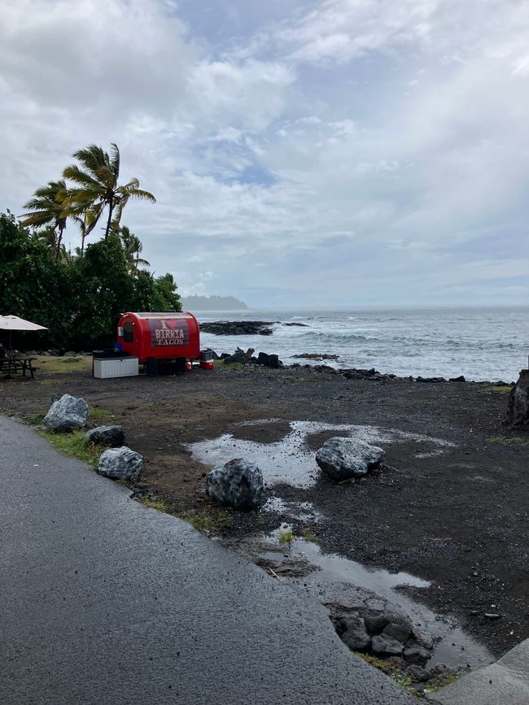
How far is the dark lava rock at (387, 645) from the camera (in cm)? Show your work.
Endpoints: (370, 644), (404, 647)
Physical size ≈ 23.2 cm
Size in pixels = √((404 − 370)² + (647 − 644)²) = 34 px
Focal length ≈ 520 px
Distance from the camera = focal length × physical size / size in pixels = 520 × 23.2 / 34 = 354.8 cm
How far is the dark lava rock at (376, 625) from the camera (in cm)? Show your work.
Endpoints: (363, 621), (390, 621)
Physical size ≈ 19.2 cm
Size in pixels = 390 − 363 = 27 px
Distance from the camera = focal length × physical size / size in pixels = 520 × 19.2 / 27 = 369.8 cm
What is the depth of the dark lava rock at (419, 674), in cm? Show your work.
Endpoints: (408, 666), (427, 681)
Physical size ≈ 15.7 cm
Size in pixels = √((427 − 408)² + (681 − 666)²) = 24 px
Distance from the camera = focal length × physical size / size in pixels = 520 × 15.7 / 24 = 340.2 cm
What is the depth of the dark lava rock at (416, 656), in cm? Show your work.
Endpoints: (402, 656), (431, 656)
Physical size ≈ 19.5 cm
Size in pixels = 431 − 402 = 29 px
Distance from the camera = focal length × physical size / size in pixels = 520 × 19.5 / 29 = 349.7 cm
